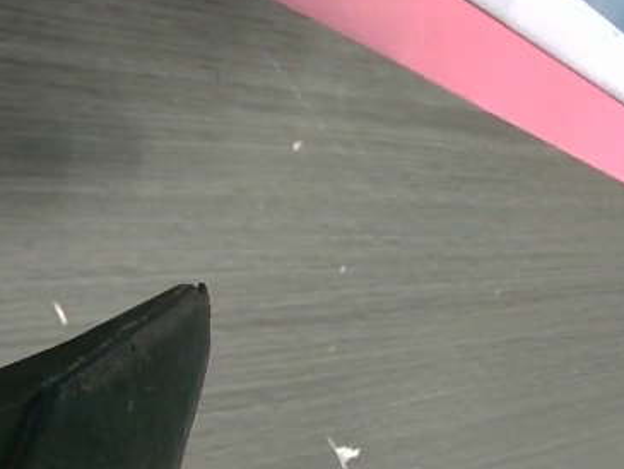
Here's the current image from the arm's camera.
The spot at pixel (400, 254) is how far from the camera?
22.8 cm.
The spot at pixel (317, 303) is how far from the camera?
22.5 cm.
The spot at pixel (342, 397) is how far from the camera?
25.2 cm.
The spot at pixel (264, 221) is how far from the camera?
20.1 cm.
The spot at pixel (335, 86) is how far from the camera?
18.8 cm.
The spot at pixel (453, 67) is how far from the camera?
18.4 cm.
